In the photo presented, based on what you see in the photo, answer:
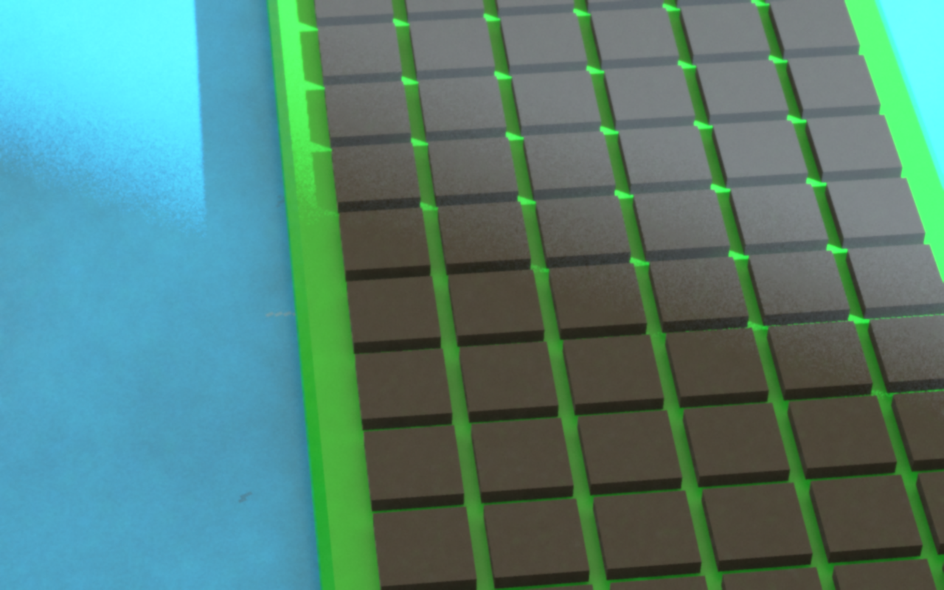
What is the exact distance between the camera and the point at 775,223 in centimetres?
49.6

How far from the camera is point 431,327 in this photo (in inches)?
18.67

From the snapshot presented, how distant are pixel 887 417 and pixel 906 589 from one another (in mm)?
42

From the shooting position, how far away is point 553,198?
19.83 inches

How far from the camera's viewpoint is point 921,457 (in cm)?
45.3

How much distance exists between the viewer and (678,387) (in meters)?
0.465

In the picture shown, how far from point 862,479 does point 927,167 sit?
0.289 feet

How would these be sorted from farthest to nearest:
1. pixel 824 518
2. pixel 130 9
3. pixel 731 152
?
pixel 130 9, pixel 731 152, pixel 824 518

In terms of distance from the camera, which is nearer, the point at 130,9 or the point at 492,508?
the point at 492,508

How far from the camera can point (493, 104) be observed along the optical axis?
52.0 centimetres

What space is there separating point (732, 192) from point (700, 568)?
0.303 feet

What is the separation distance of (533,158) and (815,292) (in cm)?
6.3

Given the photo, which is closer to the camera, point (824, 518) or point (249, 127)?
point (824, 518)

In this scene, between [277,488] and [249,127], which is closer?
[277,488]

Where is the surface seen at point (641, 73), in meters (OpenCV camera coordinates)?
(0.034, -0.045, 0.527)

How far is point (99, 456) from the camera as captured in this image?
0.473m

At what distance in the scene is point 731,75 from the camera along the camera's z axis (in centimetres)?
52.7

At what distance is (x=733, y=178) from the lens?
50.5 cm

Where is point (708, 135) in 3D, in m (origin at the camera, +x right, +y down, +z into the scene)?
(0.047, -0.032, 0.519)

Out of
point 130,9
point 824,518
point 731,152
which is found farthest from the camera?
point 130,9

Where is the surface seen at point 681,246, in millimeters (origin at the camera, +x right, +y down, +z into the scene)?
(40, -9, 491)

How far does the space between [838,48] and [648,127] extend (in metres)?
0.047

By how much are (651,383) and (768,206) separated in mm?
54
